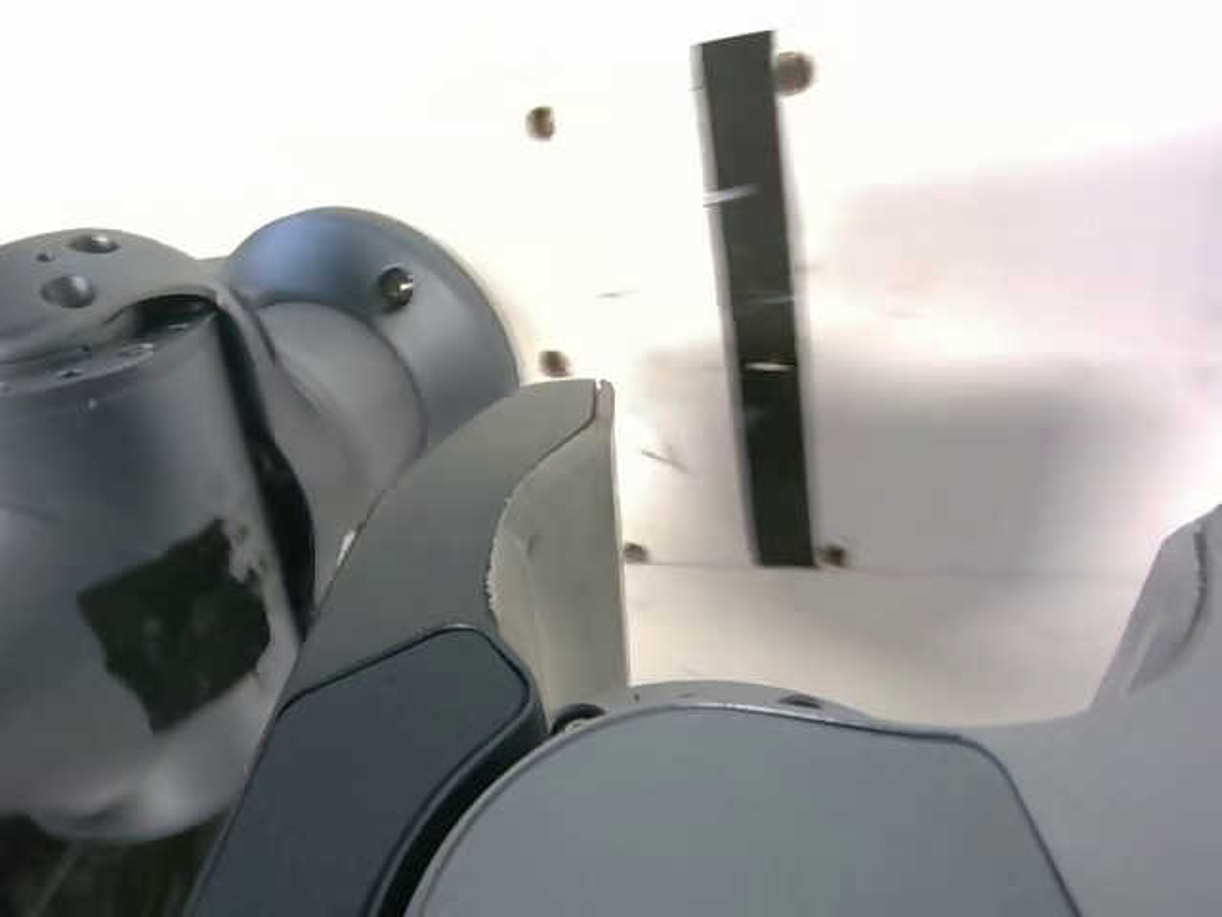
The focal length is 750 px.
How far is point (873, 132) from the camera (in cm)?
17.1
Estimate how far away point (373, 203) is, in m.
0.216
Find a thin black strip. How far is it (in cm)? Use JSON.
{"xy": [745, 180], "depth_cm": 18.4}
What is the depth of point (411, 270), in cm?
20.9
